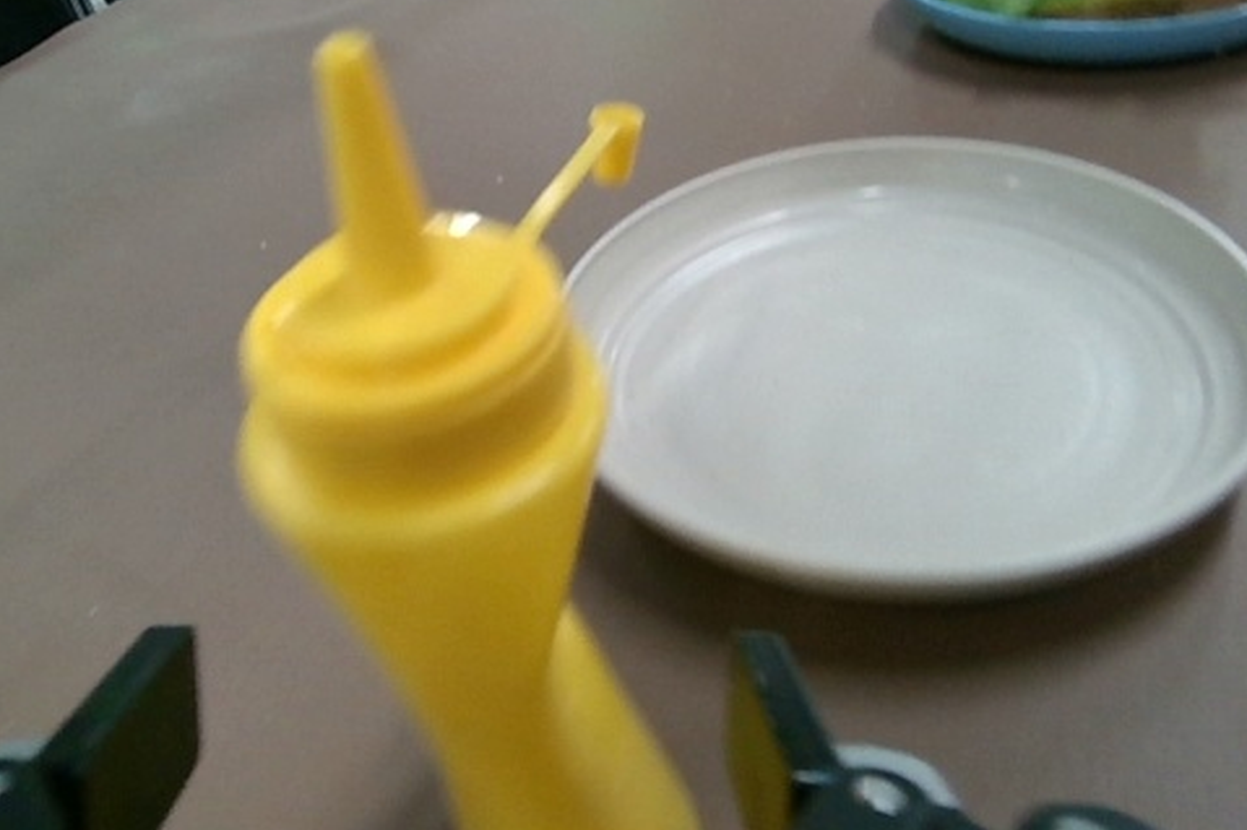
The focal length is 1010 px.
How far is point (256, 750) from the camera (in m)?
0.241
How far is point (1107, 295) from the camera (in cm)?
29.9
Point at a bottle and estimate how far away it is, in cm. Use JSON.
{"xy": [451, 552], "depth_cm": 10.4}
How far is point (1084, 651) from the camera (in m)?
0.219
